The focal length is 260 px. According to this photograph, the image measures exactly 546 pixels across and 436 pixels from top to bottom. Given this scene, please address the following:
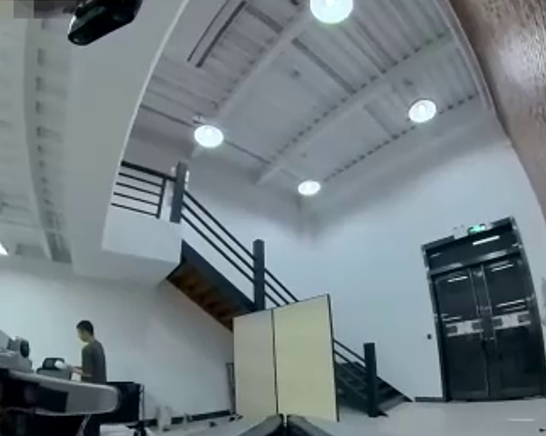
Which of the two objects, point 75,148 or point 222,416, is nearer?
point 75,148

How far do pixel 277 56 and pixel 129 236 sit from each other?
12.328 ft

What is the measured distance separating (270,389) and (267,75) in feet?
17.418

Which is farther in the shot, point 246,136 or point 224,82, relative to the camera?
point 246,136

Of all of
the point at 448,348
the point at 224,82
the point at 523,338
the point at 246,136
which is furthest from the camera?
the point at 246,136

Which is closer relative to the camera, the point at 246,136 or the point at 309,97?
the point at 309,97

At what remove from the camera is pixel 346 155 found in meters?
6.784

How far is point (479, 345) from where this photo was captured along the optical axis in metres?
3.419

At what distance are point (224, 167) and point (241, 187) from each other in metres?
0.670

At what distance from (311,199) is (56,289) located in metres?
6.755

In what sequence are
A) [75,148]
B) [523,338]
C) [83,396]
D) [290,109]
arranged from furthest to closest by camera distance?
[290,109] > [523,338] > [75,148] > [83,396]

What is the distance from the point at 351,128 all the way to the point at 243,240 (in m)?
3.625

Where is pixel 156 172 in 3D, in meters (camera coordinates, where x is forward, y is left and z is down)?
(4.119, 1.863, -0.798)

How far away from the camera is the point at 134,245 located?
10.697 ft

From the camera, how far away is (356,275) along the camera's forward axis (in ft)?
19.413

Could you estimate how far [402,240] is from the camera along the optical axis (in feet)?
17.615

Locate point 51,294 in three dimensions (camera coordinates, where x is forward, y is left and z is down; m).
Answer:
(3.350, 3.637, 0.988)

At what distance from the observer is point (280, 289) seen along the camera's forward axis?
5.002m

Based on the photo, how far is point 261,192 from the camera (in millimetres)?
7111

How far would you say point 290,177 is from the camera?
7467 mm

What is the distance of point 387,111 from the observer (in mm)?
5502

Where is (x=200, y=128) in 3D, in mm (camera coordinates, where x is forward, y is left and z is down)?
(4772, 1305, -1679)

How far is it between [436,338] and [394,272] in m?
1.711
